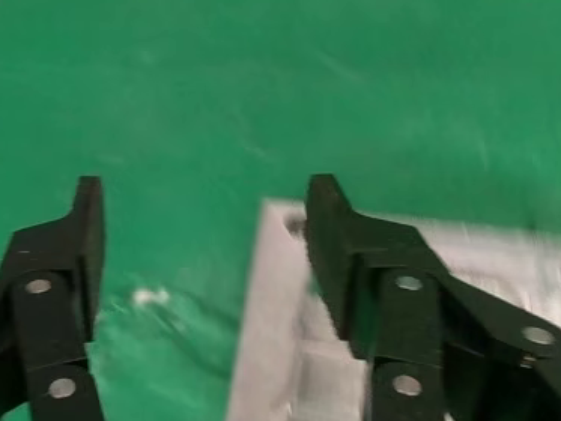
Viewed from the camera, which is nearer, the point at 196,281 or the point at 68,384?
the point at 68,384

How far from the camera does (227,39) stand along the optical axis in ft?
0.89

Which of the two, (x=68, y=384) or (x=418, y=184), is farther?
(x=418, y=184)

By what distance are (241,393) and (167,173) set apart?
8.5 centimetres

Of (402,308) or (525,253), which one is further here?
(525,253)

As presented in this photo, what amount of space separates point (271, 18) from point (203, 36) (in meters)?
0.03

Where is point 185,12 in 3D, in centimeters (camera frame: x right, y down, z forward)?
(-4.1, -8.5, 27.6)

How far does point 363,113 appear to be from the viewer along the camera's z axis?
25.8cm

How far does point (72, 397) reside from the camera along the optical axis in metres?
0.09

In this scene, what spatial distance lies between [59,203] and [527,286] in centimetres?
16.4

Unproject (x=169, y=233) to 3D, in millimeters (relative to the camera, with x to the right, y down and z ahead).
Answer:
(-41, 8, 235)

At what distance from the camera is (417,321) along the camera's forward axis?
0.365 ft

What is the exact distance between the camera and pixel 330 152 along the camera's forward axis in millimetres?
251

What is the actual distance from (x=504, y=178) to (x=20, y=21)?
0.679 ft

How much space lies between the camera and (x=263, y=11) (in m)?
0.28

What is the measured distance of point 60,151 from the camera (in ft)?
0.81

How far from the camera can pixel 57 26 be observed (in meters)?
0.27

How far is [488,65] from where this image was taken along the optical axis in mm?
268

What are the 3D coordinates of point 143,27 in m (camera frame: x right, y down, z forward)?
(-0.059, -0.078, 0.272)

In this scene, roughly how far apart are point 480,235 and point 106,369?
5.30 inches

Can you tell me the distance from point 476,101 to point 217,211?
4.20 inches
